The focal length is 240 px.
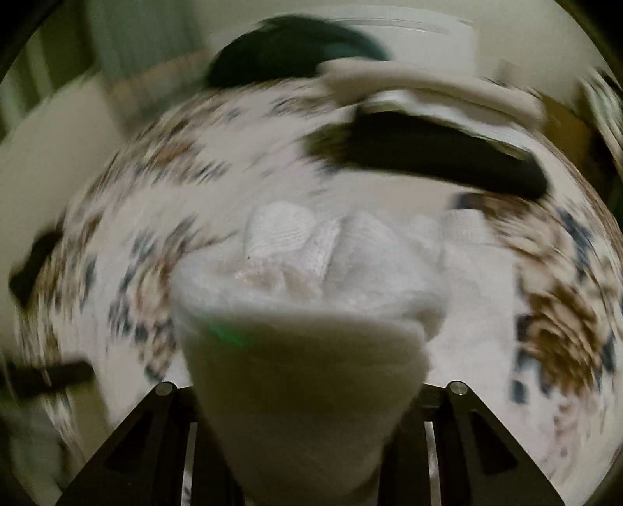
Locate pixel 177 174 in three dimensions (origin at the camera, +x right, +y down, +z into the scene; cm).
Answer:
(-30.5, -20.3, 45.2)

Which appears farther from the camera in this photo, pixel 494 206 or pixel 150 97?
pixel 150 97

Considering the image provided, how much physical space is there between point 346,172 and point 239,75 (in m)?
1.05

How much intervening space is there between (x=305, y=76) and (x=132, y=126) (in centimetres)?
96.1

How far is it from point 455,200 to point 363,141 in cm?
16.3

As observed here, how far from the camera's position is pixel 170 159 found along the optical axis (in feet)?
1.70

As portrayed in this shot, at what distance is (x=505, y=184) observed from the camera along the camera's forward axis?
278 millimetres

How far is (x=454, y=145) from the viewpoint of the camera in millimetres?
281

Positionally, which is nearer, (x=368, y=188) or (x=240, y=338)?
(x=240, y=338)

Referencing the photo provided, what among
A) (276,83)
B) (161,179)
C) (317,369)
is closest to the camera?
(317,369)

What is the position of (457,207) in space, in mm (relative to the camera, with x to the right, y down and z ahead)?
(199, -79, 281)

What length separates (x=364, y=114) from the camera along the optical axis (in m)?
0.31

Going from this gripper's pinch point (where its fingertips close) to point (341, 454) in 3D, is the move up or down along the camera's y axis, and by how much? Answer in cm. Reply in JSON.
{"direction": "down", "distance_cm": 1.9}

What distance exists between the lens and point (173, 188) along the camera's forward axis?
417 mm

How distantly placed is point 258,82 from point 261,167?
2.986 feet

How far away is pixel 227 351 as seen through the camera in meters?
0.06

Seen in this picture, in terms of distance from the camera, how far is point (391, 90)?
0.27 metres

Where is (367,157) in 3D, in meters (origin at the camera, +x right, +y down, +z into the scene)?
(0.084, -0.165, 0.336)

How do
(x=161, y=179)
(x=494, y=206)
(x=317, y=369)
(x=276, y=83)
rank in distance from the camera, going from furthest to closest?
(x=276, y=83), (x=161, y=179), (x=494, y=206), (x=317, y=369)

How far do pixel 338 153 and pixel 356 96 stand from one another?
0.373 ft

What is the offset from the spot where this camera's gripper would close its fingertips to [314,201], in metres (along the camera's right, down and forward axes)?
(0.002, -0.123, 0.193)

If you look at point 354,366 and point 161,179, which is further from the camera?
point 161,179

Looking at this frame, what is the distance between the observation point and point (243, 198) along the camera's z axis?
35.0 cm

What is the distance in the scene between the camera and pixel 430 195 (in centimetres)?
30.2

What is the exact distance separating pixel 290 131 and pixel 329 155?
16.0 centimetres

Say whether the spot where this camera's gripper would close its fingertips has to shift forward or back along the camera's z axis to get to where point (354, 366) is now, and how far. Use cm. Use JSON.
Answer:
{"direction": "back", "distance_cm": 7.3}

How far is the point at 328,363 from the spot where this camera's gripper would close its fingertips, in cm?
7.4
